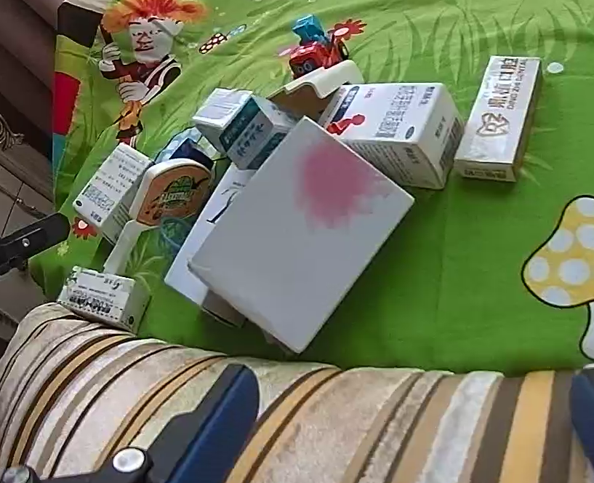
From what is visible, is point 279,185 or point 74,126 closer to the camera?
point 279,185

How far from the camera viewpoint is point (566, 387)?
11.9 cm

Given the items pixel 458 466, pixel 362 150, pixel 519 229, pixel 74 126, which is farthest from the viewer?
pixel 74 126

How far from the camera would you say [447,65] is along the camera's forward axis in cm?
25.9

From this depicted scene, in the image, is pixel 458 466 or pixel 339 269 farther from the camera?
pixel 339 269

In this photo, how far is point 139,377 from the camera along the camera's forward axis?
20.4cm

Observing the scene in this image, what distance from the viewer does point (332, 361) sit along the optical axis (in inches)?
8.25

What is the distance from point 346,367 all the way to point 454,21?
0.245 m

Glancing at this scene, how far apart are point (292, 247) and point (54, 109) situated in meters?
0.402

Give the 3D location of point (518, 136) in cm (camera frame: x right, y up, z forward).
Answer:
(10.3, 5.1, 18.9)

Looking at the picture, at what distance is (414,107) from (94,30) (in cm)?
43.7

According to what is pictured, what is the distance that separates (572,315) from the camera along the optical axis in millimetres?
154

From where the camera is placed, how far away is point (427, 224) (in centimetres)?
21.4

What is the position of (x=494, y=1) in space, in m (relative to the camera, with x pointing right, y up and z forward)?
(0.132, 0.177, 0.269)

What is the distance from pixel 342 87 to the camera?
241mm

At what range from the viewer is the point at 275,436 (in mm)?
142

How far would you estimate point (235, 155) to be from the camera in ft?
0.738

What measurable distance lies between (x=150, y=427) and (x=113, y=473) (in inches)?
3.93

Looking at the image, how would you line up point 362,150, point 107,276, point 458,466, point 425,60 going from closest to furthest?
point 458,466 < point 362,150 < point 425,60 < point 107,276

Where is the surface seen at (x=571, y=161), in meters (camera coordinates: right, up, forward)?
(0.130, 0.040, 0.184)

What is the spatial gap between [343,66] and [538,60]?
11.5 cm

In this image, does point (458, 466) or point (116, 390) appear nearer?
point (458, 466)

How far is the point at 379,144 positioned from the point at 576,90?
0.116 meters
